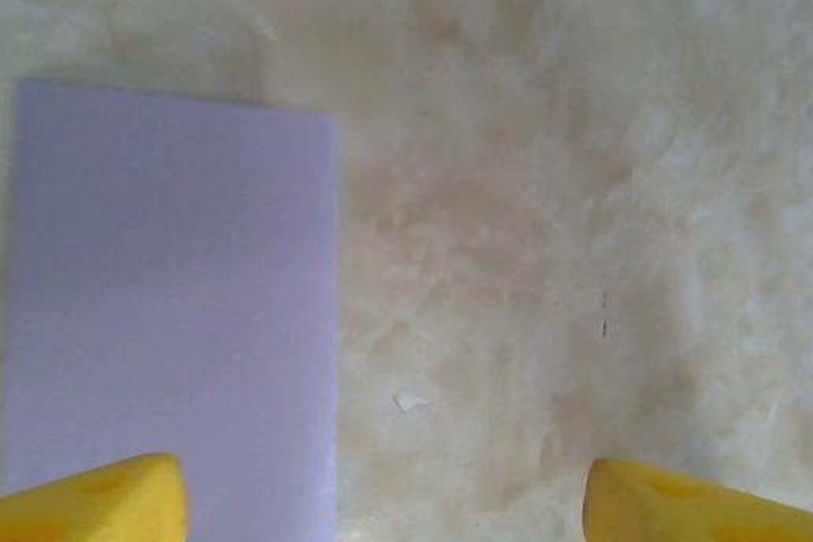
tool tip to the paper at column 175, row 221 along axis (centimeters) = 11
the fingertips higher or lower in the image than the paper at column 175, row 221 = lower
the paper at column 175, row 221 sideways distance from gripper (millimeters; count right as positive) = -66
